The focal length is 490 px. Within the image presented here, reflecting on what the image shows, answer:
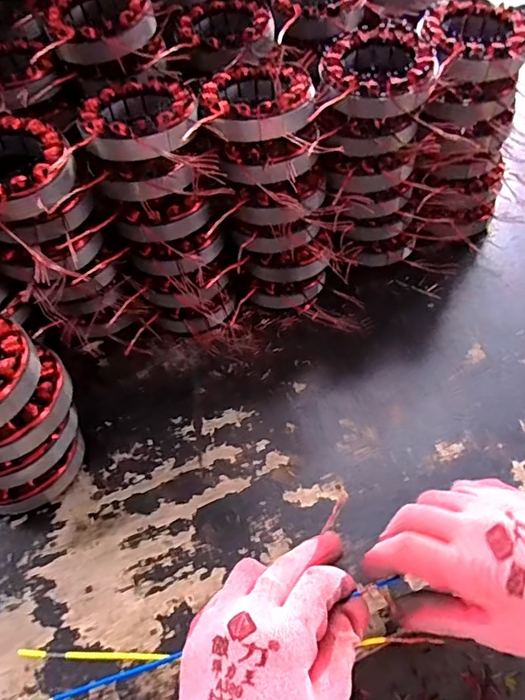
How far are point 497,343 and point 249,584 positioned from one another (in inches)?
12.12

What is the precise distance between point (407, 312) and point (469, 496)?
231 millimetres

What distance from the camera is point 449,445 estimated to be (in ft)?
1.258

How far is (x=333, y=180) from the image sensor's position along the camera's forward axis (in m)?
0.420

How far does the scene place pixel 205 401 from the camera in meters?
0.423

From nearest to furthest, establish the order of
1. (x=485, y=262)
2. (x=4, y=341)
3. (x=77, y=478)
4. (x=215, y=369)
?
(x=4, y=341), (x=77, y=478), (x=215, y=369), (x=485, y=262)

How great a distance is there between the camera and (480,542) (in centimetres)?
24.5

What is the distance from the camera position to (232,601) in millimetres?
260

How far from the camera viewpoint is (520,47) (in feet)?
1.225

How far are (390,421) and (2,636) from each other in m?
0.312

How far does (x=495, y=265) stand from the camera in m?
0.501

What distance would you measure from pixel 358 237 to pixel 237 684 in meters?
0.372

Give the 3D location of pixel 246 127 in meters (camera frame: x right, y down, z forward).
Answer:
(-0.011, -0.159, 0.351)

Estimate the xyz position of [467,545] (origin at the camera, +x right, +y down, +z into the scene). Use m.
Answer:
(0.103, 0.099, 0.248)

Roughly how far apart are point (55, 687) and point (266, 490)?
176 millimetres

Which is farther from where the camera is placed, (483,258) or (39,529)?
(483,258)

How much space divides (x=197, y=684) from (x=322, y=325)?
30.4cm

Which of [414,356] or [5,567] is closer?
[5,567]

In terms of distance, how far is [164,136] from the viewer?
0.341 metres

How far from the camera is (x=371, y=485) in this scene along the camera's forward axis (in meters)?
0.366

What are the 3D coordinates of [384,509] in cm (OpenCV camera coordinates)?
(8.8, 11.5, 35.4)

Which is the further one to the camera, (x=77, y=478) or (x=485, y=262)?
(x=485, y=262)

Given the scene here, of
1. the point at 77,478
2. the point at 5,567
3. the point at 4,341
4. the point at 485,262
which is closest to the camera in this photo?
the point at 4,341
